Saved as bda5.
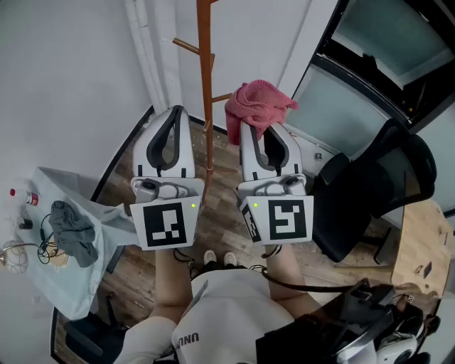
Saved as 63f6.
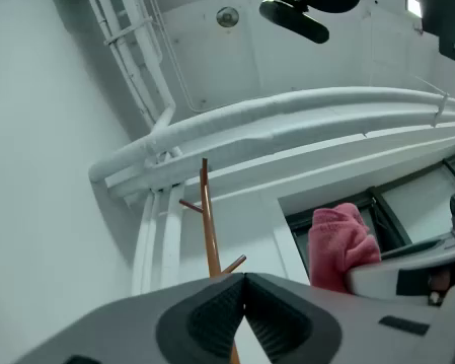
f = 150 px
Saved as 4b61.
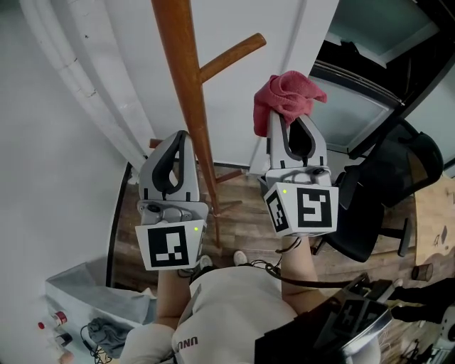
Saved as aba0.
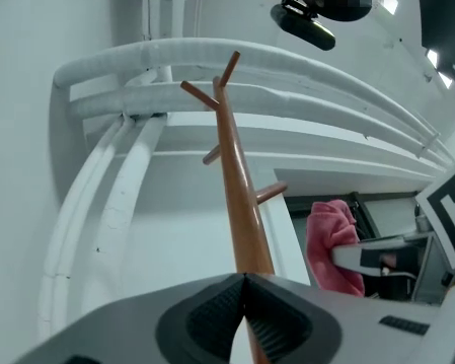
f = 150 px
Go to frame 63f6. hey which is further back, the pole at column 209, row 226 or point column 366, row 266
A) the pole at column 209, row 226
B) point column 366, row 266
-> A)
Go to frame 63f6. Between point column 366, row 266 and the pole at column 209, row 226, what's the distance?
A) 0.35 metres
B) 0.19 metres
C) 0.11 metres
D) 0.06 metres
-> A)
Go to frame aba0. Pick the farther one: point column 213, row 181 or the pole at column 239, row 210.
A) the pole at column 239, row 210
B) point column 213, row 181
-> B)
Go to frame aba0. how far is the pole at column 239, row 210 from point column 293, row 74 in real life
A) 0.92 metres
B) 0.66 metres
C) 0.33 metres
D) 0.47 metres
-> B)
